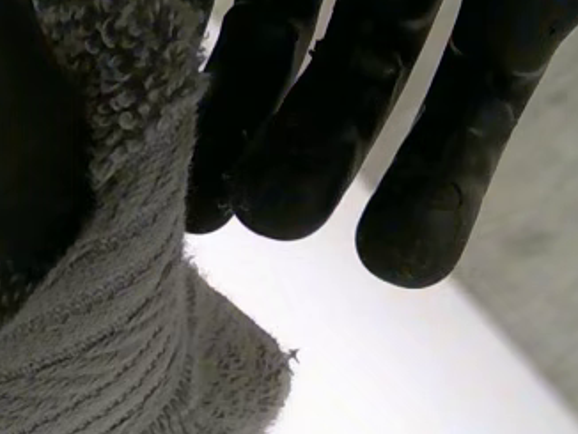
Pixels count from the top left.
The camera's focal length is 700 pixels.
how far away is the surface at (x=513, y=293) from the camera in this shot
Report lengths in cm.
I'd say 64.5 centimeters.
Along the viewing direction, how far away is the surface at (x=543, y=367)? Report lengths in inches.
Its depth is about 25.1 inches.
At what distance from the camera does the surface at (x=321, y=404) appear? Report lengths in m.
I'd say 0.349 meters.
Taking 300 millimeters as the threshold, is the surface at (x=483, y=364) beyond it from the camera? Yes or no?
Yes
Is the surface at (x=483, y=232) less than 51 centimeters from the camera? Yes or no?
No
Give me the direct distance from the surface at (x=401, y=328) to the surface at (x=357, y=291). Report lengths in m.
Best guess: 0.042 meters.
